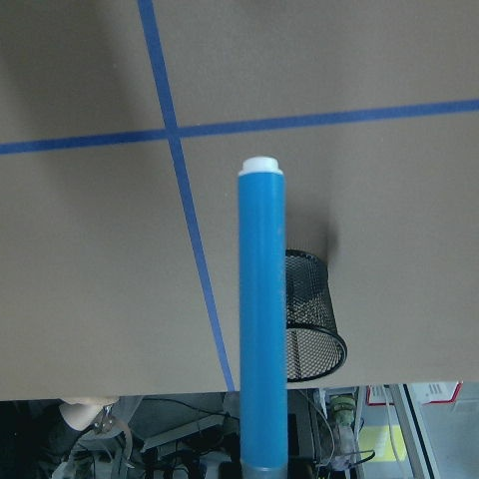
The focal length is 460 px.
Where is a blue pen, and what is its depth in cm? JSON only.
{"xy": [261, 197], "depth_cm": 12.7}
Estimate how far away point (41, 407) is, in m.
1.141
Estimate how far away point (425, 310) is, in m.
0.508
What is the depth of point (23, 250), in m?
0.465
